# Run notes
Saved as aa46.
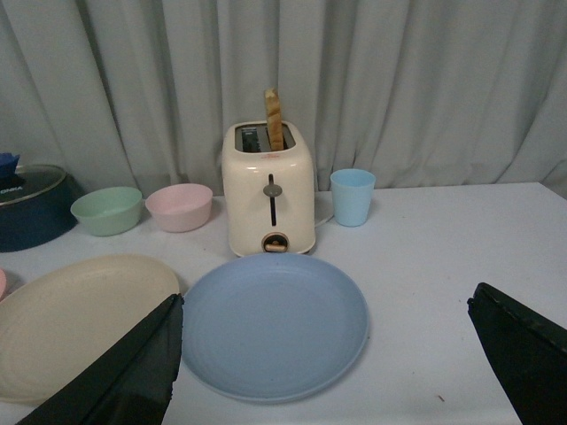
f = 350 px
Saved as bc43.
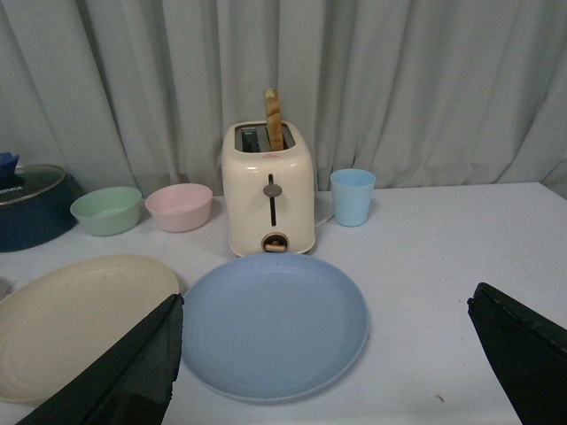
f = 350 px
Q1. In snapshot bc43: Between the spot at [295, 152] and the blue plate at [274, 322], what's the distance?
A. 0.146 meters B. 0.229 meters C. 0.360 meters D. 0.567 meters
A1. B

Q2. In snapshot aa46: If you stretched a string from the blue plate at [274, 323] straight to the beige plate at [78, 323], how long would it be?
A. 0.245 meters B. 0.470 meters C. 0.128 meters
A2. A

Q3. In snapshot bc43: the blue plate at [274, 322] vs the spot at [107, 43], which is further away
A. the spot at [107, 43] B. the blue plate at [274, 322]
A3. A

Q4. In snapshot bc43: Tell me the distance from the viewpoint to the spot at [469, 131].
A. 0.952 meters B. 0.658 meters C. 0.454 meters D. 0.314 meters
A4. B

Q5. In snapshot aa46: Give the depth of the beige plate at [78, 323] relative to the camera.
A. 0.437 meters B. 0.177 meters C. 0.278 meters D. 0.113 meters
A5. A

